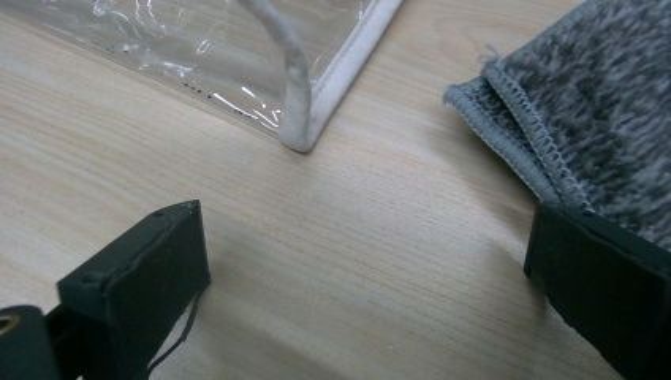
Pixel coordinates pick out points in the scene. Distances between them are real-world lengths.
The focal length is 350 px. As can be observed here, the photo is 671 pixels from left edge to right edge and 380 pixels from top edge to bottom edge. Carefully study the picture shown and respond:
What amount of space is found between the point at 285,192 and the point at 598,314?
0.08 m

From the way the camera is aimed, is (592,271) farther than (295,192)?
No

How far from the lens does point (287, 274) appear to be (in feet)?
0.32

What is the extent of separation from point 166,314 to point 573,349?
98 mm

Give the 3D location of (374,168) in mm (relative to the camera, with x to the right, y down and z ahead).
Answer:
(13, -7, 113)

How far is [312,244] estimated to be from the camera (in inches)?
3.99

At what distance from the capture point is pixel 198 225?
0.259 ft

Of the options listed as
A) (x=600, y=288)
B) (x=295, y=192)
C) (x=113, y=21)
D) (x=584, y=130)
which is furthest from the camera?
(x=113, y=21)

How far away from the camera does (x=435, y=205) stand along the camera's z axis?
4.20 inches

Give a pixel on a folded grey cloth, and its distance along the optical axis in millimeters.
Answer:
(584, 102), 85 millimeters

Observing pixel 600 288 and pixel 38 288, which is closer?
pixel 600 288

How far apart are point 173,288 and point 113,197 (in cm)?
5.8

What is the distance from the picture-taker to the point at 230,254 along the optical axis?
0.329ft

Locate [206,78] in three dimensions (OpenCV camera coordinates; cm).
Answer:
(-4.9, -4.3, 13.2)

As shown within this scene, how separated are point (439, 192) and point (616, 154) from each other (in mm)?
45

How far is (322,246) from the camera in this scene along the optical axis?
0.10 meters

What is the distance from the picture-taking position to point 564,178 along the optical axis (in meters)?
0.09

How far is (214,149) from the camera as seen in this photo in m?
0.12
